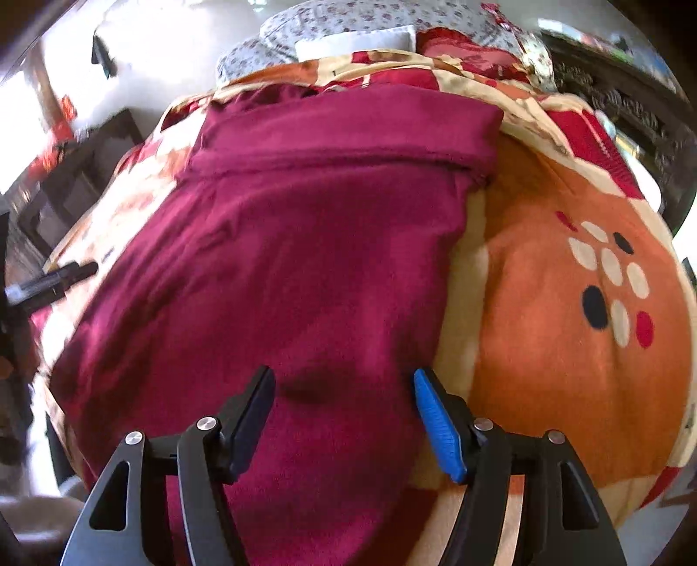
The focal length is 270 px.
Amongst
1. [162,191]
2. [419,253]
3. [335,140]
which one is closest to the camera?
[419,253]

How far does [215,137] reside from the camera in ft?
0.933

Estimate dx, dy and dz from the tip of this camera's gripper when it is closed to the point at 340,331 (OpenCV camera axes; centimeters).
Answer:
(-0.3, -2.0, 1.2)

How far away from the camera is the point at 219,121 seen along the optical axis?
28.3 centimetres

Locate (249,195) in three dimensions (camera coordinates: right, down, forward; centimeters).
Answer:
(-8.4, -9.3, 21.6)

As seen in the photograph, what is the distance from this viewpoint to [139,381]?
14.4 cm

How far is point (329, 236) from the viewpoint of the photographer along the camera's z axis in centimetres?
17.7

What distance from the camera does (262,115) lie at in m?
0.265

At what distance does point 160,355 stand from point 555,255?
29.3 cm

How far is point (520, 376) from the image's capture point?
0.382ft

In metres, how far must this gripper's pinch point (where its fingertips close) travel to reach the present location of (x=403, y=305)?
0.046

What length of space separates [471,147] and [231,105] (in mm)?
342

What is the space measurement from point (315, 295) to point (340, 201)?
7.8cm

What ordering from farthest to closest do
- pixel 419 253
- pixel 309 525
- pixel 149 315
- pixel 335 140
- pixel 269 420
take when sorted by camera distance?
1. pixel 335 140
2. pixel 149 315
3. pixel 419 253
4. pixel 269 420
5. pixel 309 525

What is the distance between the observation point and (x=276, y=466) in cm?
10.5

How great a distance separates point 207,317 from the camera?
0.163 m

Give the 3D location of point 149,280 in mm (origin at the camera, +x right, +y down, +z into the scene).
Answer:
(-175, -17, 194)

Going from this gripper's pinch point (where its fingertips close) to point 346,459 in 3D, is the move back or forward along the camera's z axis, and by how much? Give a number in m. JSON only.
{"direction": "back", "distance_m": 0.026}

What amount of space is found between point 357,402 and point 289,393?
0.115 ft

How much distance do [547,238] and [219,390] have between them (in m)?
0.252

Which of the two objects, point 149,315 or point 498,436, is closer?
point 498,436

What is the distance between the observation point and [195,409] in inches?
5.18

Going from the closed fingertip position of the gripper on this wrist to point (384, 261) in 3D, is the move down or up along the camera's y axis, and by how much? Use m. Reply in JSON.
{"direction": "up", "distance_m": 0.059}

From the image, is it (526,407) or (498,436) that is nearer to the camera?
(498,436)

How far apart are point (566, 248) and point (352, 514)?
22.2 centimetres

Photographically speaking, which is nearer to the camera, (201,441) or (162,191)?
(201,441)

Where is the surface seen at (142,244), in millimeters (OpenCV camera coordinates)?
(-230, -63, 237)
